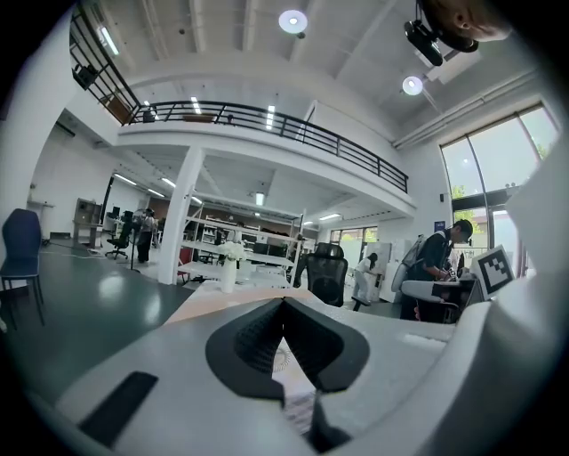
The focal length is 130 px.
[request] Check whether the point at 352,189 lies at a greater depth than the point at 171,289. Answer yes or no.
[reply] yes
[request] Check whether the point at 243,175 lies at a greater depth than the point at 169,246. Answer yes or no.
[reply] yes
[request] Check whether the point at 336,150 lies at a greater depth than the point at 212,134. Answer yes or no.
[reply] yes
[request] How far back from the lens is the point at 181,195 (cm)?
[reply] 179 cm
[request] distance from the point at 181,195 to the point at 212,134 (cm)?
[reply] 118 cm
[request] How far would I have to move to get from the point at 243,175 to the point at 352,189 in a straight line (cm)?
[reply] 269 cm
